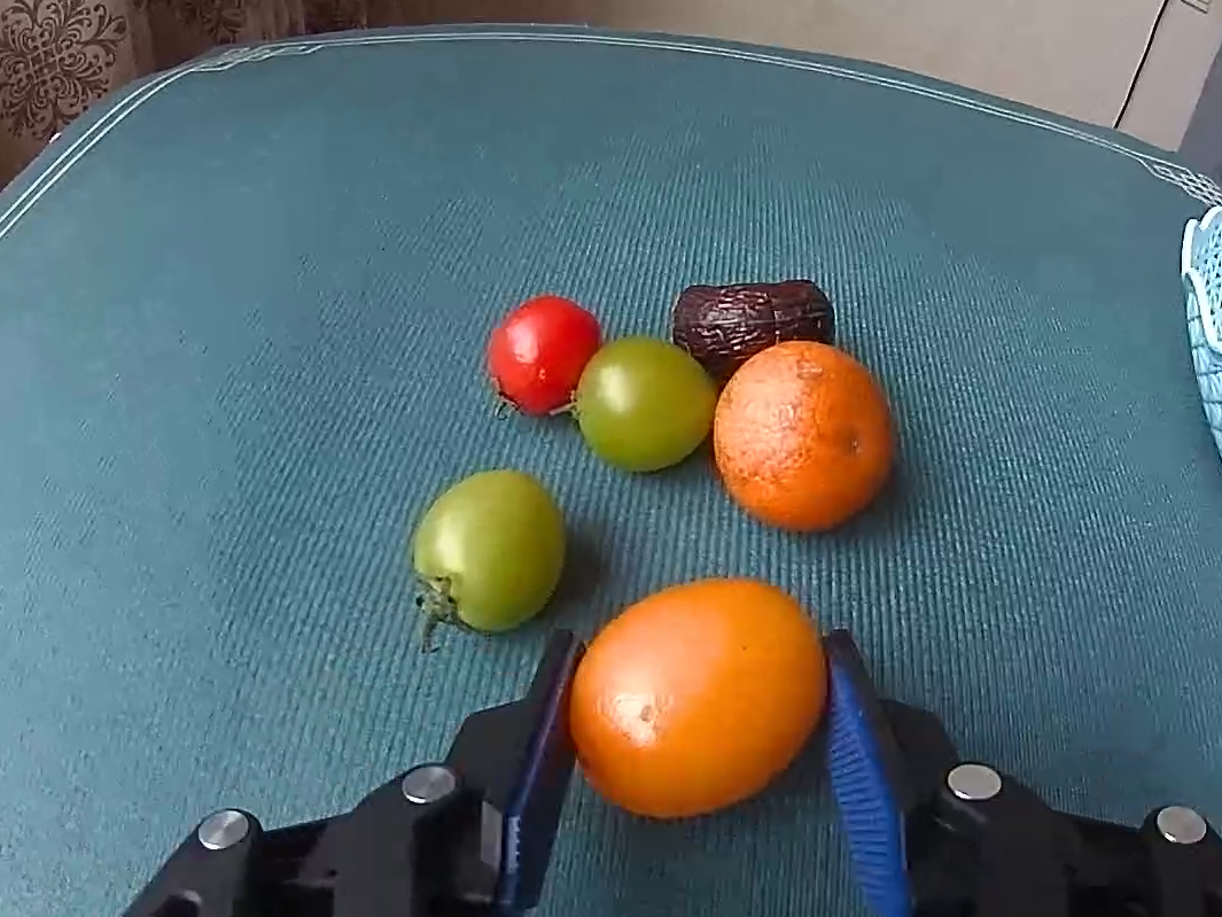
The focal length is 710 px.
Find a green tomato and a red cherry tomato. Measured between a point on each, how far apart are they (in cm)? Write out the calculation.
Green tomato: at (643, 393), depth ~ 14.8 cm
Red cherry tomato: at (541, 346), depth ~ 15.4 cm
Difference in the image plane ~ 2.6 cm
Depth difference = 15.4 - 14.8 = 0.6 cm
Total distance = sqrt(difference in the image plane**2 + depth difference**2) = sqrt(2.6**2 + 0.6**2) = 2.7 cm
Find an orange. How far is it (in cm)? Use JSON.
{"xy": [700, 693], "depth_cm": 9.9}
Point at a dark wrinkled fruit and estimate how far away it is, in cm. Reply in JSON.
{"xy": [718, 325], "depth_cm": 16.0}
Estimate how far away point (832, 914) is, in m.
0.108
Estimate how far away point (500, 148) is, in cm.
25.4
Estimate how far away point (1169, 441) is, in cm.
20.2
